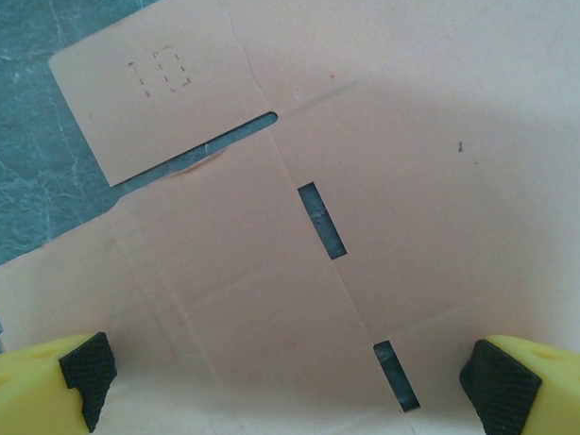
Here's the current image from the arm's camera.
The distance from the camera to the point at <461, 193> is 0.095 m.
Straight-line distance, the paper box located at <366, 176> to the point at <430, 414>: 0.066 m.
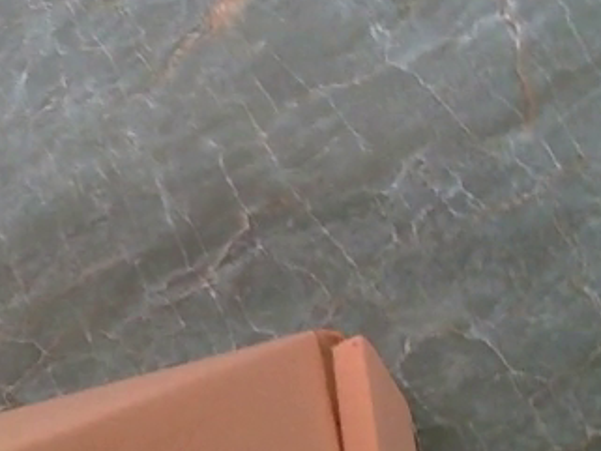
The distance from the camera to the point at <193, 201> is 0.218 m.
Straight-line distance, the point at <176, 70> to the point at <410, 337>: 0.115 m.
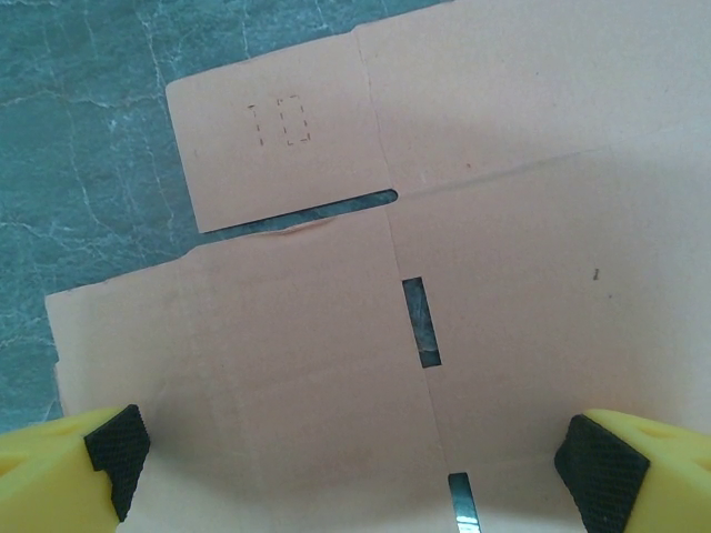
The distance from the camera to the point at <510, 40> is 0.093 m.
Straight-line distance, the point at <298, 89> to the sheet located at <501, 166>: 0.048 m.
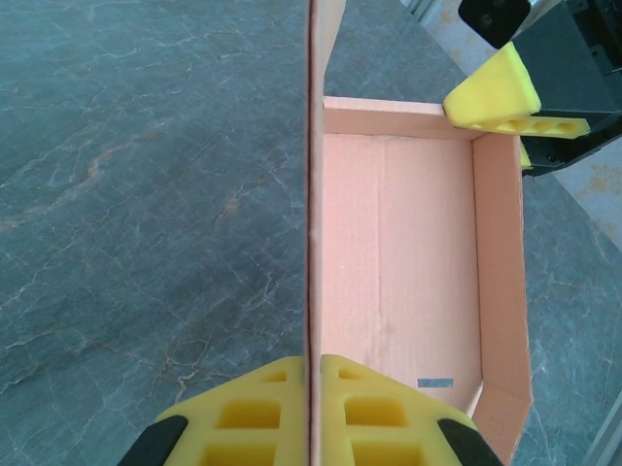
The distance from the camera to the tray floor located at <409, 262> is 0.213 m.
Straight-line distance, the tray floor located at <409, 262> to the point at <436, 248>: 0.018 m.
